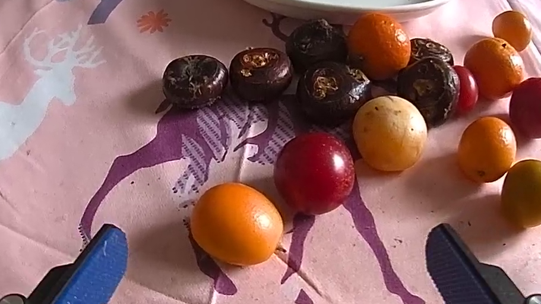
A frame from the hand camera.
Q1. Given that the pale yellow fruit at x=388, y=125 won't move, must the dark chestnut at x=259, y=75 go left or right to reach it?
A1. Right

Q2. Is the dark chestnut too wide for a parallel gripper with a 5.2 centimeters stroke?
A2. No

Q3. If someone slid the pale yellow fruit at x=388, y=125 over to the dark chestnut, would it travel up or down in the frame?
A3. Up

